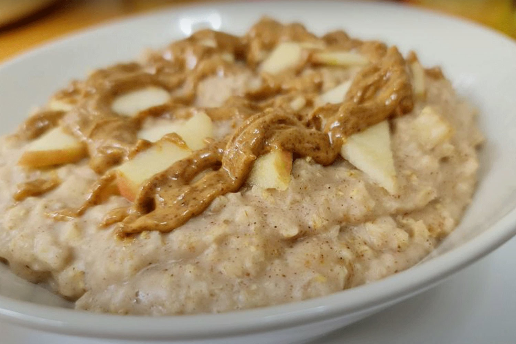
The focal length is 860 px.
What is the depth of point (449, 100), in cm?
27.7
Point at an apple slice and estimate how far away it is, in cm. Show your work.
Location: (147, 166)
Edges: (117, 186), (178, 145)
Size in the image = √((178 − 117)² + (186 − 145)²) = 73 px
Physical size ≈ 2.1 cm
Depth = focal length × physical size / size in the image = 860 × 2.1 / 73 = 24.7 cm
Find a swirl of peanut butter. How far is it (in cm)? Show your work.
Location: (246, 114)
Edges: (26, 136), (407, 71)
Size in the image = √((407 − 26)² + (136 − 71)²) = 387 px
Physical size ≈ 11.7 cm
Depth = focal length × physical size / size in the image = 860 × 11.7 / 387 = 26.0 cm
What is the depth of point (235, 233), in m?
0.224
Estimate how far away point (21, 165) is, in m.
0.256
